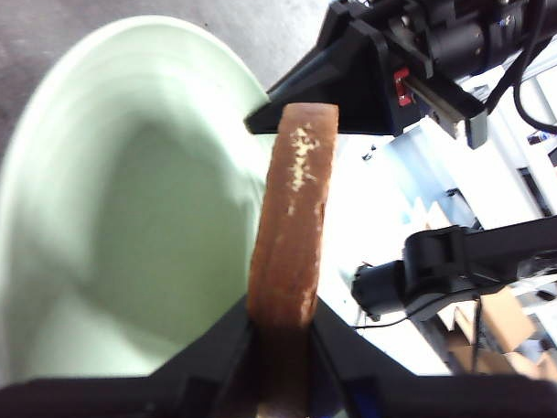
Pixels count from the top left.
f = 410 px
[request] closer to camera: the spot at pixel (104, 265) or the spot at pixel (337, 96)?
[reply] spot at pixel (104, 265)
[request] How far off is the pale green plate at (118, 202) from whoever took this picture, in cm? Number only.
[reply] 20.3
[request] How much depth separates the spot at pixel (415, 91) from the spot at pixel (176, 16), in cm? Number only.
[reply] 22.5
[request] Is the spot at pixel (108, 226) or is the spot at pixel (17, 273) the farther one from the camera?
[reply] spot at pixel (108, 226)
